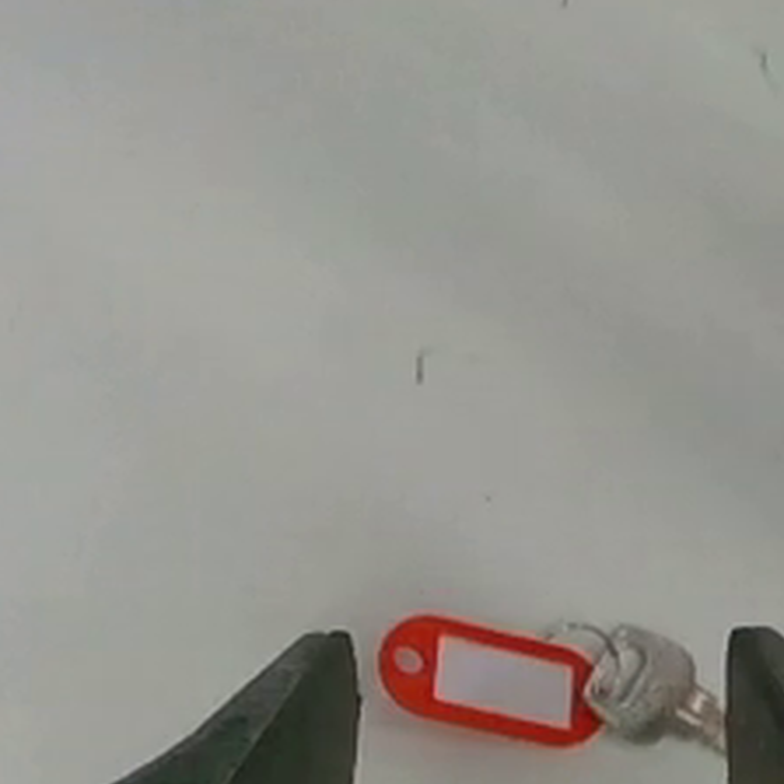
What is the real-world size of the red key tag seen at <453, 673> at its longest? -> Probably 4.3 centimetres.
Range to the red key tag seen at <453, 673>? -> That's 27.7 centimetres.
